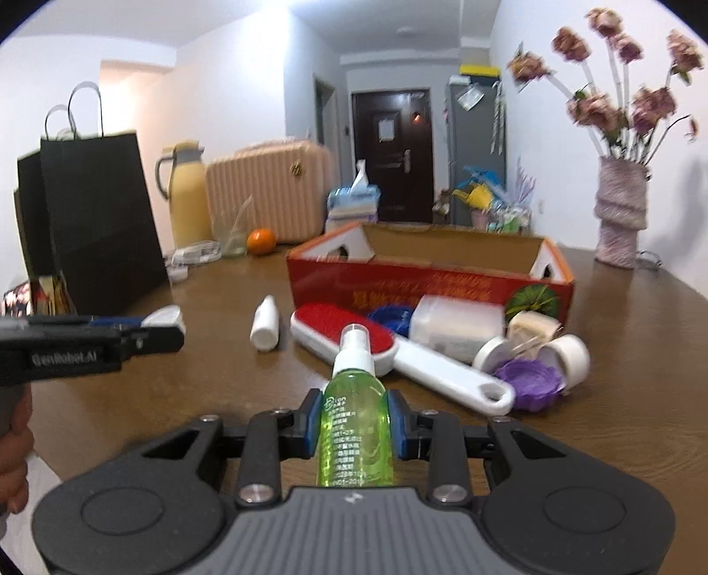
Q1. Distance of the surface at (157, 346) from the lens?
A: 10.4 centimeters
B: 15.5 centimeters
A1. B

Q2. How far back from the lens is the surface at (116, 386)?
A: 52.3 centimeters
B: 27.2 centimeters
A2. B

Q3. quick check: the surface at (462, 189) or the surface at (401, 86) closer to cam?
A: the surface at (401, 86)
B: the surface at (462, 189)
A3. B

Q4. Find the depth of the surface at (333, 297).
A: 8.1 centimeters
B: 3.7 centimeters
C: 17.5 centimeters
D: 37.8 centimeters
A4. D

